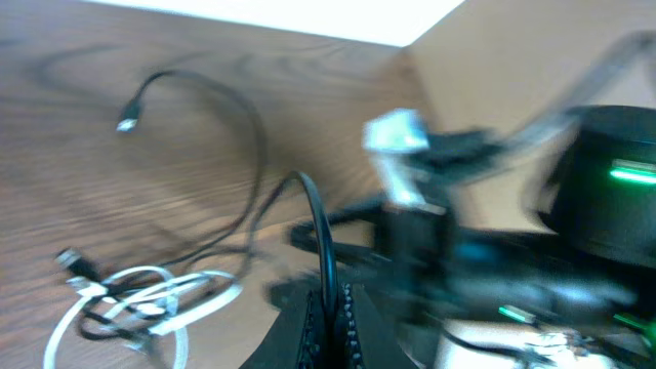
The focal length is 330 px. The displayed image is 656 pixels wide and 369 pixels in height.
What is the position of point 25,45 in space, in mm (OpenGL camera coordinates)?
(-308, 140, -333)

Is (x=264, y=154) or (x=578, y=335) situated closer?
(x=578, y=335)

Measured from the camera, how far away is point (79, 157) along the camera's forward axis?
1.082ft

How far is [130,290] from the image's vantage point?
320mm

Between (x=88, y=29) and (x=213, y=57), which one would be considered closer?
(x=88, y=29)

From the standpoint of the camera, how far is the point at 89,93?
0.356 meters

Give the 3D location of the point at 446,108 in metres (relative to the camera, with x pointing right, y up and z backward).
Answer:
(0.303, 0.200, -0.867)

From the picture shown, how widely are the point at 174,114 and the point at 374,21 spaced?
19.65 inches

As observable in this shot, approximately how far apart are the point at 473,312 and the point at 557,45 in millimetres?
728

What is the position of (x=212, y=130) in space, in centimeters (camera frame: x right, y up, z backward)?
(-15.5, 7.1, -43.7)

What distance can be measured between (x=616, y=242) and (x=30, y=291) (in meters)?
0.405

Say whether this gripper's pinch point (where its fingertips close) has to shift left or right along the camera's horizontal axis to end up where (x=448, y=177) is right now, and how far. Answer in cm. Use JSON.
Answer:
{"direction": "right", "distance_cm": 5.5}

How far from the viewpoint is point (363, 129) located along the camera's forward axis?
652mm

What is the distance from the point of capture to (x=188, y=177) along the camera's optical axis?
0.394m

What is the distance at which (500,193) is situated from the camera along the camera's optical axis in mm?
819

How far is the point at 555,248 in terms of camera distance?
0.180 metres

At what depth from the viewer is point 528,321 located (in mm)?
175

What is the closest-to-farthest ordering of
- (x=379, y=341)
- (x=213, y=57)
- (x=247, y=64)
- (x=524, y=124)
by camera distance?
(x=379, y=341), (x=213, y=57), (x=247, y=64), (x=524, y=124)

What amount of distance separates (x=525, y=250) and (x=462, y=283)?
4.1cm

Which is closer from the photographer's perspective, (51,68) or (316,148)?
(51,68)

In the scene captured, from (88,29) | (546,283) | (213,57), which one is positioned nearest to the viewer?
(546,283)

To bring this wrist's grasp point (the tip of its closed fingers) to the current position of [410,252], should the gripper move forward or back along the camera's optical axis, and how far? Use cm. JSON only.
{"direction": "forward", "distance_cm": 8.0}

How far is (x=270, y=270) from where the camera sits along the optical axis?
0.423m

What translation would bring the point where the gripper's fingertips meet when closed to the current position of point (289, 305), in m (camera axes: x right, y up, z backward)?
(-0.009, 0.005, 0.018)

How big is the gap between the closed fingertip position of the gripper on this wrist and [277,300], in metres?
0.104

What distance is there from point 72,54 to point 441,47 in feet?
2.528

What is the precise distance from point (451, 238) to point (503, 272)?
0.037 meters
